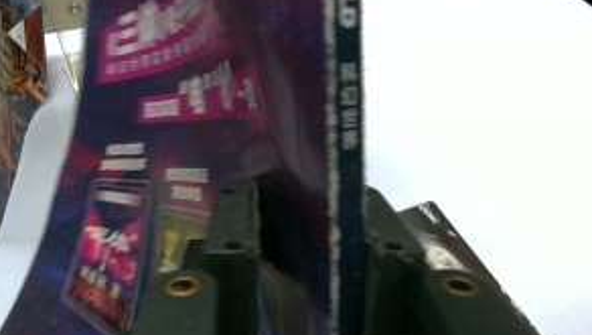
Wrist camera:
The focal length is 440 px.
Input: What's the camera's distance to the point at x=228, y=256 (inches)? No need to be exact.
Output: Maybe 3 in.
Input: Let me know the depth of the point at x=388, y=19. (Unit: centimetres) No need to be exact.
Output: Somewhere near 46 cm.
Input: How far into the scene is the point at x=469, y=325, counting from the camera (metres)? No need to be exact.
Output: Looks like 0.06 m.
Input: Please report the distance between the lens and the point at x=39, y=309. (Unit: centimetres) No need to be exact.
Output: The point at x=39, y=309 sits about 21 cm away.
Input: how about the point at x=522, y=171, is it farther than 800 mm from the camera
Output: No.
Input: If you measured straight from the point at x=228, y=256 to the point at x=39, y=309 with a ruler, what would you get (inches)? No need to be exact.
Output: ~8 in
